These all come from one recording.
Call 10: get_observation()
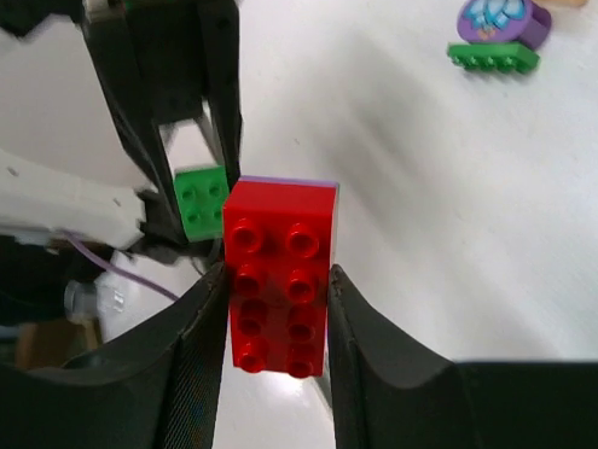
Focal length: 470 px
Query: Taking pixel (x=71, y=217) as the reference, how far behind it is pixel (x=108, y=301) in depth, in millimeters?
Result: 545 mm
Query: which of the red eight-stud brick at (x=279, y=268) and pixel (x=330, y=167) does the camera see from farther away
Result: pixel (x=330, y=167)
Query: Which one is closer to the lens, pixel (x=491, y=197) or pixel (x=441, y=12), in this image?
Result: pixel (x=491, y=197)
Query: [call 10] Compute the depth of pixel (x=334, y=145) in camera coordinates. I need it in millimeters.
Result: 537 mm
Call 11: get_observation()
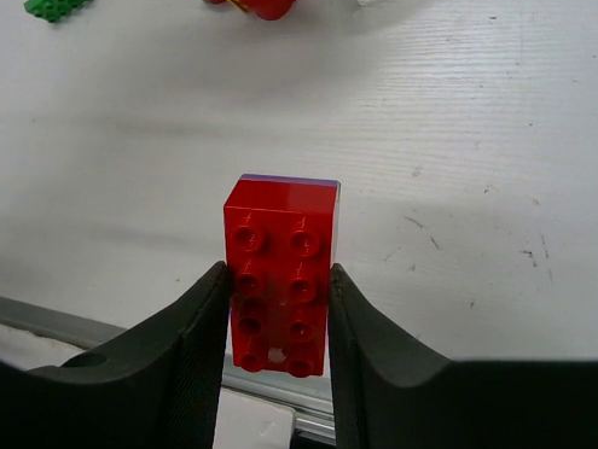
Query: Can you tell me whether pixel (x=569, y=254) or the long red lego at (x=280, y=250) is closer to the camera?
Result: the long red lego at (x=280, y=250)
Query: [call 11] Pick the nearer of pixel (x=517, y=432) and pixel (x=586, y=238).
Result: pixel (x=517, y=432)
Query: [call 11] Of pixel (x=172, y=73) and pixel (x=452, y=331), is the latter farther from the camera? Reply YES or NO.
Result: NO
